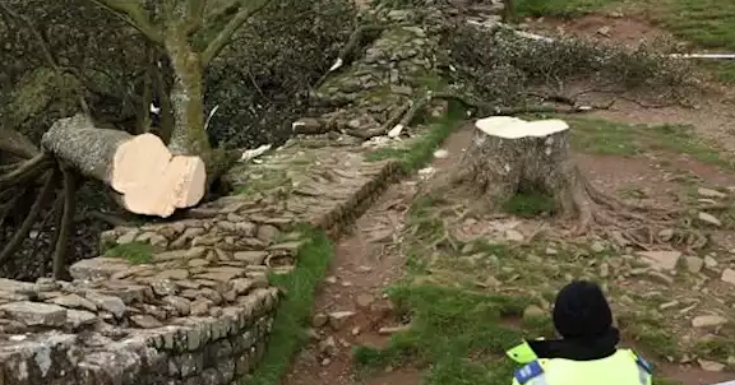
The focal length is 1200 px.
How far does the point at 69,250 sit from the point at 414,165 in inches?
168

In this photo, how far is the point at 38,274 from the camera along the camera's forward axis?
1418 cm

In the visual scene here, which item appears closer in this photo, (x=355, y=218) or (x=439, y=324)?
(x=439, y=324)

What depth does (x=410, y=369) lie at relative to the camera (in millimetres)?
9324

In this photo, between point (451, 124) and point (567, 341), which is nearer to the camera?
point (567, 341)

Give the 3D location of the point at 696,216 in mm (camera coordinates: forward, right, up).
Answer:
(11667, 3073, -232)

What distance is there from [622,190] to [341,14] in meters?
6.79

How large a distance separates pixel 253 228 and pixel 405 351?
208 cm

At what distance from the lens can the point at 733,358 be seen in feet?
30.9

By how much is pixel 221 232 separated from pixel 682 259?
406 centimetres

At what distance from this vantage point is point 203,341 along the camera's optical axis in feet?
27.0

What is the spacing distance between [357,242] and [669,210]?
3.00m

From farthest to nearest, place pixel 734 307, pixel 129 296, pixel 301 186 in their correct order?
pixel 301 186 > pixel 734 307 > pixel 129 296

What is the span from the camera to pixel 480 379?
907 centimetres

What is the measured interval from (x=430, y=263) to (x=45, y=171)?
212 inches

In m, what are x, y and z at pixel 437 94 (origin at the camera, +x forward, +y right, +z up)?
(15.42, 0.86, 1.23)

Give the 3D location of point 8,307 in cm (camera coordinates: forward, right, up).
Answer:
(724, -223, -72)

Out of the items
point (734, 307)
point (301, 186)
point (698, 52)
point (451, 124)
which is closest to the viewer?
point (734, 307)

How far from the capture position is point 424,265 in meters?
10.6

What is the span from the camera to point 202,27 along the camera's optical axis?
15.4 metres

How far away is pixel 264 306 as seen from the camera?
30.5 feet

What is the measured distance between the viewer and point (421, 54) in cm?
1655

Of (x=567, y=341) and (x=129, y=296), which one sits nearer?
(x=567, y=341)
